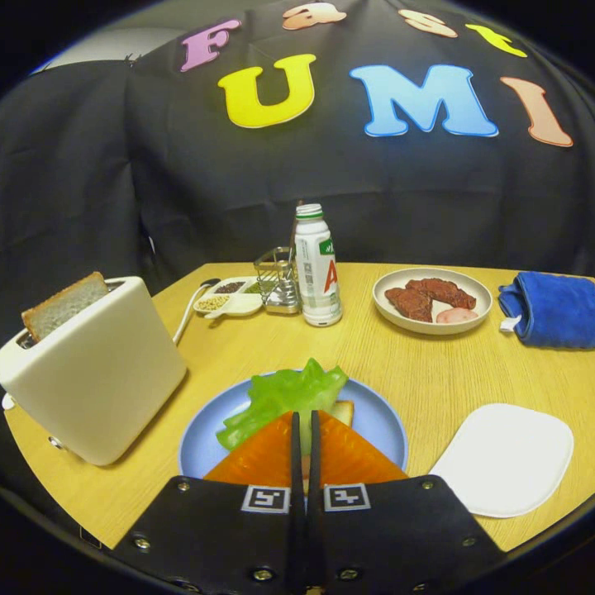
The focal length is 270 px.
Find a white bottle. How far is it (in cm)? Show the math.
Position in the image: (316, 268)
Endpoints: (295, 268), (335, 262)
Span in the image = √((335 − 295)² + (268 − 262)²) = 40 px
True span ≈ 6.0 cm
Depth = focal length × true span / span in the image = 270 × 6.0 / 40 = 40.5 cm
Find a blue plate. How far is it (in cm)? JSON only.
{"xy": [383, 426], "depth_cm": 22.4}
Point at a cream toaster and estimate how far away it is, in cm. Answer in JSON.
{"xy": [93, 376], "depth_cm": 19.7}
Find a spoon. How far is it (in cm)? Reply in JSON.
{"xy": [189, 307], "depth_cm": 50.9}
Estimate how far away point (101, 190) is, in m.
0.68
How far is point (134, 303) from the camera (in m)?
0.26
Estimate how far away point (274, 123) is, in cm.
60.5
